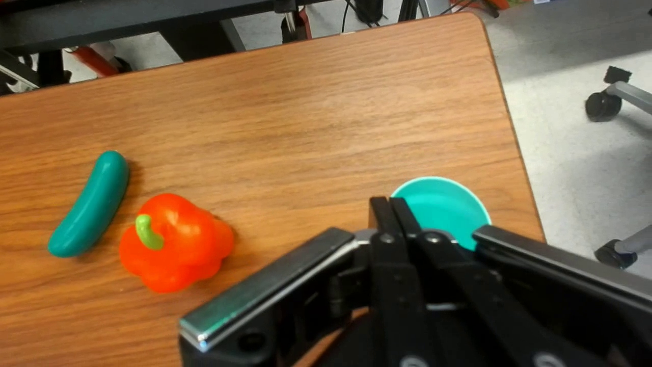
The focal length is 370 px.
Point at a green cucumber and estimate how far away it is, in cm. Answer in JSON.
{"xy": [80, 230], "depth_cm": 22.6}
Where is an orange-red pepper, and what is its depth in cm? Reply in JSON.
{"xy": [177, 241], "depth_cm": 18.5}
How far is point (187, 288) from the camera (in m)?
0.236
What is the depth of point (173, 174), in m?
0.250
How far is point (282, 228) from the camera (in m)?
0.239
